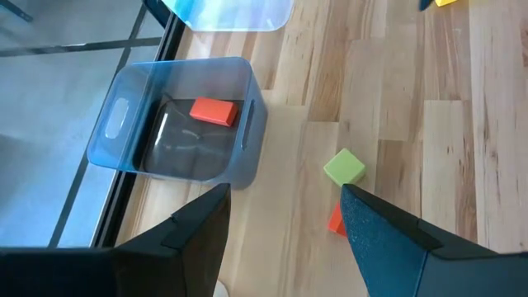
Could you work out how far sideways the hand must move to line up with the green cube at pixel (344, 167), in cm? right 6.8
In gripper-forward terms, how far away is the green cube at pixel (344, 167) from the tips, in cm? 14.9
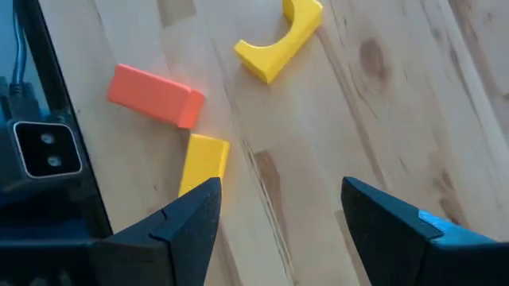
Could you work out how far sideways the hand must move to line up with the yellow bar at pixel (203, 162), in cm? left 5.3
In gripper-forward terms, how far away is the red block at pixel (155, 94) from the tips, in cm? 8.8
